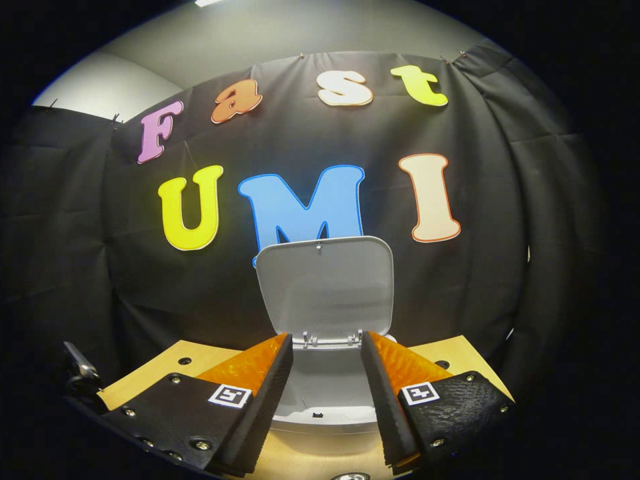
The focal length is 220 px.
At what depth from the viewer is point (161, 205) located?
59.4cm

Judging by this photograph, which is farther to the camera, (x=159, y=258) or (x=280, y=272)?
(x=159, y=258)

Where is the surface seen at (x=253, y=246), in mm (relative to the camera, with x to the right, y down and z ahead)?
(-188, 19, 577)

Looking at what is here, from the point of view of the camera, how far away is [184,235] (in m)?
0.59

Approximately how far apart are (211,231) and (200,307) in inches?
11.73

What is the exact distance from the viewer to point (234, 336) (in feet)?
2.01

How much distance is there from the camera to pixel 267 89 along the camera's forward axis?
54.4 cm

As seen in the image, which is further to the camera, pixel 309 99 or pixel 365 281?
pixel 309 99

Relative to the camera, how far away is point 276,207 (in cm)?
56.2

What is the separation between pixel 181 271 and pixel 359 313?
61.2 centimetres

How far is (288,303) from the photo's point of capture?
0.29 metres

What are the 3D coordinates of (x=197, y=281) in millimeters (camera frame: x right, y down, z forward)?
(-399, 147, 601)

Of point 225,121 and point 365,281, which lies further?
point 225,121

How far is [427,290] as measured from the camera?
21.97 inches

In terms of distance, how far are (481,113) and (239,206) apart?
92.3cm

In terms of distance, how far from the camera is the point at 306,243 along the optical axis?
0.879ft

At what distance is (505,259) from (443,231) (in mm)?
286

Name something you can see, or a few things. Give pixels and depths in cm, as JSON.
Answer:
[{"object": "raised lid", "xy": [325, 287], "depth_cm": 28.1}]
